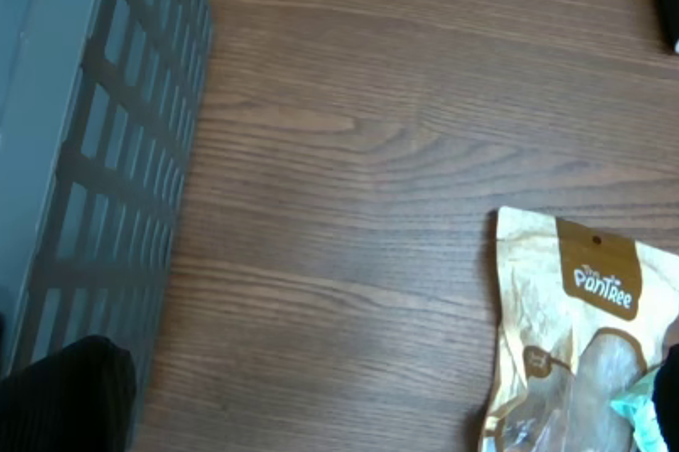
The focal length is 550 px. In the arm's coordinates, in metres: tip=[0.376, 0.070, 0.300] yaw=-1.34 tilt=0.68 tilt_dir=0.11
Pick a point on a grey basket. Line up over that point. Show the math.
Grey basket: pixel (95, 10)
Spot straight below the gripper: (343, 315)
Gap right in the picture ≈ -0.079 m
Gap up in the picture ≈ 0.091 m
Picture right, in the arm's axes = (cos(yaw), sin(yaw)) = (cos(-1.34), sin(-1.34)) = (0.229, -0.973)
Picture up, in the arm's axes = (-sin(yaw), cos(yaw)) = (0.973, 0.229)
Move = gap right · picture right + gap up · picture up = -0.079 · (0.229, -0.973) + 0.091 · (0.973, 0.229) = (0.070, 0.098) m
Goal = tip + move = (0.376, 0.070) + (0.070, 0.098) = (0.446, 0.168) m
Distance to move = √(0.070² + 0.098²) = 0.120 m
Already lined up (within 0.02 m)? 0.120 ≥ 0.02, so no
